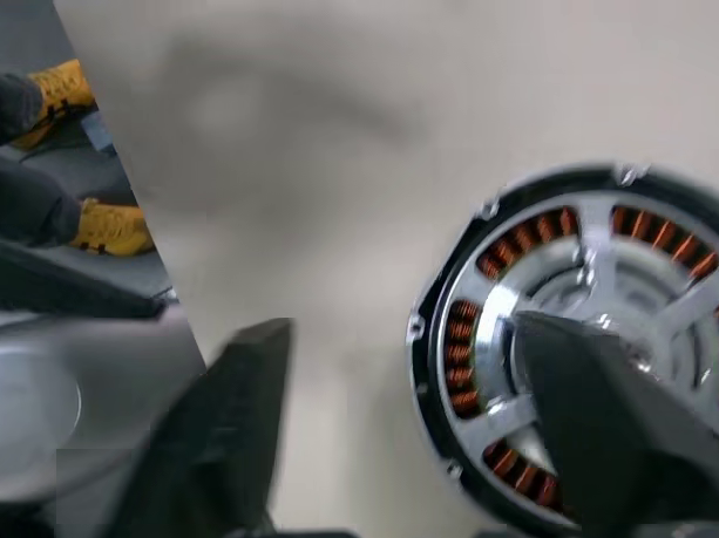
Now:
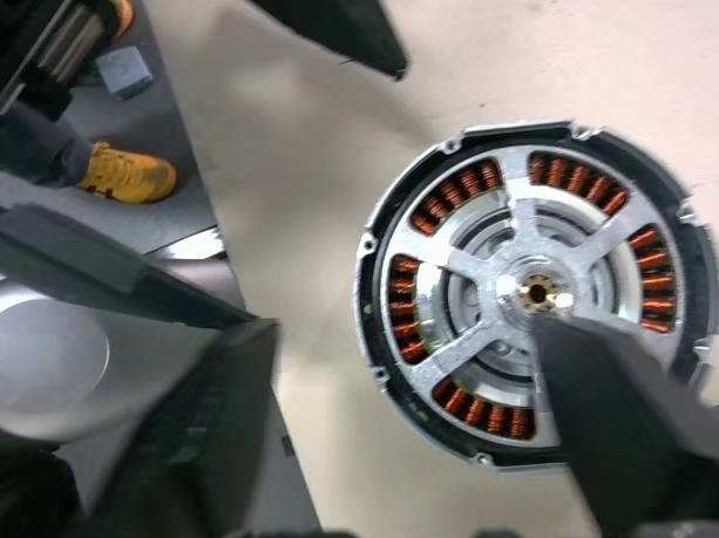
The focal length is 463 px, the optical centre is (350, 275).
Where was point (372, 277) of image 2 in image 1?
moved
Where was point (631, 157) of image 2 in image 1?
moved
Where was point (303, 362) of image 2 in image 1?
hidden
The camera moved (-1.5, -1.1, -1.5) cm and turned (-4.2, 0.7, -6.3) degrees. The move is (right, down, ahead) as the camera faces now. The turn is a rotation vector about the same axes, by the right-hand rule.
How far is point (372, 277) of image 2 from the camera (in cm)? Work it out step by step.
In image 1: it moved, so can't triangulate
Depth by eye ≈ 11.8 cm
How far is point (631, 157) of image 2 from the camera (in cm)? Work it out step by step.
In image 1: it moved, so can't triangulate
Depth by eye ≈ 10.3 cm
